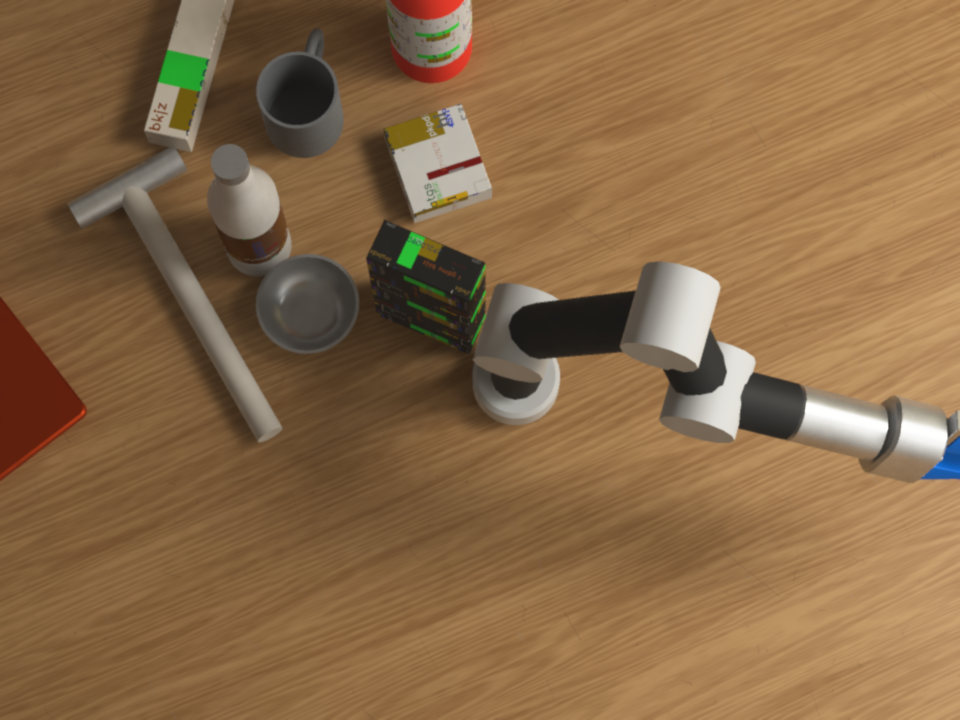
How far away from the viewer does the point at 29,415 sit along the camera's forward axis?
190.8 centimetres

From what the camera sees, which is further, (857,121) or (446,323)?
(857,121)

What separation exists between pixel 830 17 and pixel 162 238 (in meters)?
0.657

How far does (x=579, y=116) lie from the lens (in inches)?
78.24

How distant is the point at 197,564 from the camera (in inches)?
74.30

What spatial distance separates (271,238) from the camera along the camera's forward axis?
6.120ft

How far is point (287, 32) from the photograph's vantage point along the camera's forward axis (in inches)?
79.07

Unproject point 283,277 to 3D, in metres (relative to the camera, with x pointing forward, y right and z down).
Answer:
(1.935, -0.178, -0.075)

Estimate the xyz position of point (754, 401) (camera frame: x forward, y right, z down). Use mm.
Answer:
(1624, 209, 32)

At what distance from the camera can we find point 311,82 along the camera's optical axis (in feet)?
6.502

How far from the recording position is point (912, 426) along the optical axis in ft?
5.403

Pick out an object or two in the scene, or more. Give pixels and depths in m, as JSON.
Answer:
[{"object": "box", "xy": [427, 286], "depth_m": 1.768}]

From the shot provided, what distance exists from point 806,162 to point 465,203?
1.043ft

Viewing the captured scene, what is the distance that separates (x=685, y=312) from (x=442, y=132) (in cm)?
47.4

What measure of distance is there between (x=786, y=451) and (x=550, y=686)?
29.8 centimetres

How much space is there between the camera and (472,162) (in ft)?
6.382
